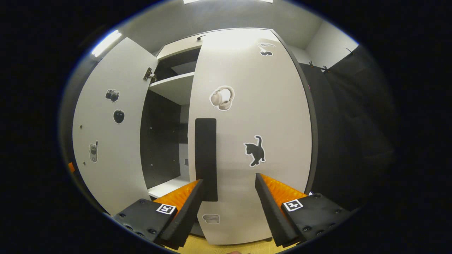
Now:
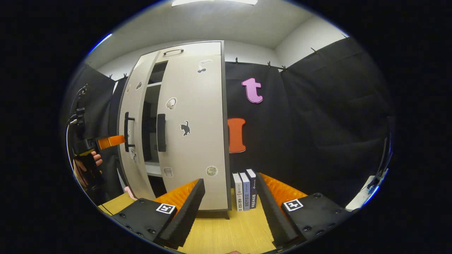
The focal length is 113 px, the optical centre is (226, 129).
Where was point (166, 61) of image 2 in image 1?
[198, 47]
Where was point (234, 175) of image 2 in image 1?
hidden
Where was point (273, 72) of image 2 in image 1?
[317, 73]
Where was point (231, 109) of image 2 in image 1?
hidden
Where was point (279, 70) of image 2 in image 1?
[322, 70]
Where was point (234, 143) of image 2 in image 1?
hidden
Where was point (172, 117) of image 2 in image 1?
[225, 127]
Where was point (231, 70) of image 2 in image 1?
hidden
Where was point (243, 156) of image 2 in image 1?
hidden
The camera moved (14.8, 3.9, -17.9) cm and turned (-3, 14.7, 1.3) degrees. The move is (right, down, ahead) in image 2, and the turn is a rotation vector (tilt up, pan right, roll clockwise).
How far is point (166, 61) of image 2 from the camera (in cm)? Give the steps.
Match in image 1: (198, 47)
Lens distortion: too large to triangulate
Estimated depth ≈ 44.3 cm
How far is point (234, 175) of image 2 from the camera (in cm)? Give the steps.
Match in image 1: hidden, so can't triangulate
Estimated depth ≈ 68.4 cm
